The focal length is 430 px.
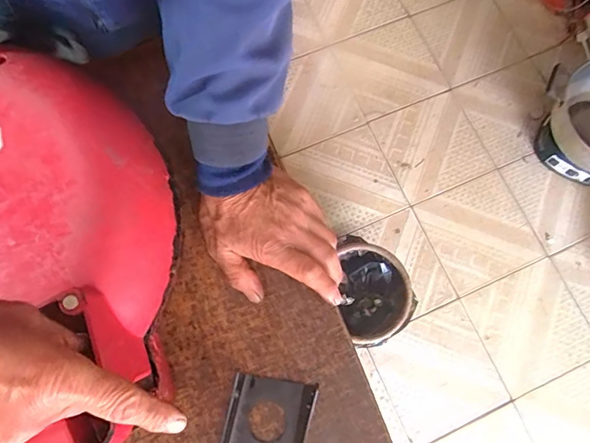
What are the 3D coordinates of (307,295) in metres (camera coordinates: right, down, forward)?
(0.013, 0.071, 0.408)

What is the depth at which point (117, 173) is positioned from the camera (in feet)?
1.130

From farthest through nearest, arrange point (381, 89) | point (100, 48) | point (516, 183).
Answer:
point (381, 89) → point (516, 183) → point (100, 48)

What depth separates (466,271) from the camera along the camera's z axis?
1.226 m

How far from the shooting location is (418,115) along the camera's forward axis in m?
1.361

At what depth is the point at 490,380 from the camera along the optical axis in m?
1.139

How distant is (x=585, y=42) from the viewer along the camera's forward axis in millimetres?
1434

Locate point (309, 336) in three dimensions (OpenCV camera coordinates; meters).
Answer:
(0.015, 0.108, 0.397)

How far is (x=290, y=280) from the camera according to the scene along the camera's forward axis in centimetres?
41.3

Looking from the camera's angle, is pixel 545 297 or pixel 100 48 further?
pixel 545 297

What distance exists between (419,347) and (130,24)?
41.18 inches

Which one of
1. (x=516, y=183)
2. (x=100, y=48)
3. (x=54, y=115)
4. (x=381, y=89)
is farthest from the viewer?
(x=381, y=89)

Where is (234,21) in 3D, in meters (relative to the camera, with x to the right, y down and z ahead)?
(-0.040, -0.133, 0.293)

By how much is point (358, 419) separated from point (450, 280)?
93.9 centimetres

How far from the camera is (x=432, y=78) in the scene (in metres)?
1.416

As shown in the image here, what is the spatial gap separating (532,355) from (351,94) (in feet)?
3.183

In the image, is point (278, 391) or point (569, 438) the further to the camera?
point (569, 438)

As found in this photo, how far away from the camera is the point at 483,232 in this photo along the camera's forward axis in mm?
1256

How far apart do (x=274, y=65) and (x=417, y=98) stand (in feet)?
3.803

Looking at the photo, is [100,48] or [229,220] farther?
[100,48]

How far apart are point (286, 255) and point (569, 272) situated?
1171 mm

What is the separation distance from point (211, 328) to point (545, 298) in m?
1.125

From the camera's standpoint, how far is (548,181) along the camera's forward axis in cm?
127.3
